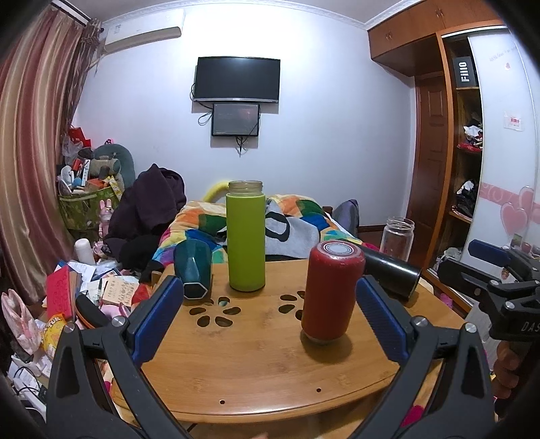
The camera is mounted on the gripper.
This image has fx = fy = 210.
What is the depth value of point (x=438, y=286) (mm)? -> 1133 mm
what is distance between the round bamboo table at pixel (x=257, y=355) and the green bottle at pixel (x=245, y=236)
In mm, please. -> 173 mm
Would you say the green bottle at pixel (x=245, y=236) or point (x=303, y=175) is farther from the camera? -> Point (x=303, y=175)
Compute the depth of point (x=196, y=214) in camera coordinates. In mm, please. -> 895 mm
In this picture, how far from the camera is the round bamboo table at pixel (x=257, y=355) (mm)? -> 209 mm
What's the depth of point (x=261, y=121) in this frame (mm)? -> 1702 mm
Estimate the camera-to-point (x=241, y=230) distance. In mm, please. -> 311 mm
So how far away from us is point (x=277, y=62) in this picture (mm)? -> 1471 mm
